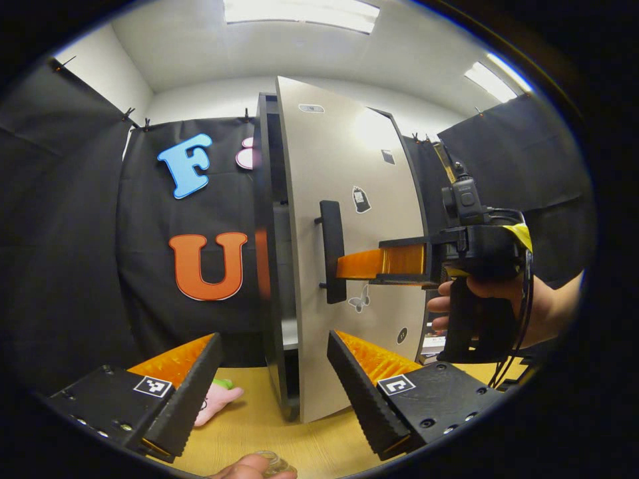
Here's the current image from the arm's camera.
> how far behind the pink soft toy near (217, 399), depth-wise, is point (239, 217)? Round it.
0.41 m
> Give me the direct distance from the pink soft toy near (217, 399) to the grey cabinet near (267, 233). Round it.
0.52 m
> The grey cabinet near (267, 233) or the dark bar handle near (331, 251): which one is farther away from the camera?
The grey cabinet
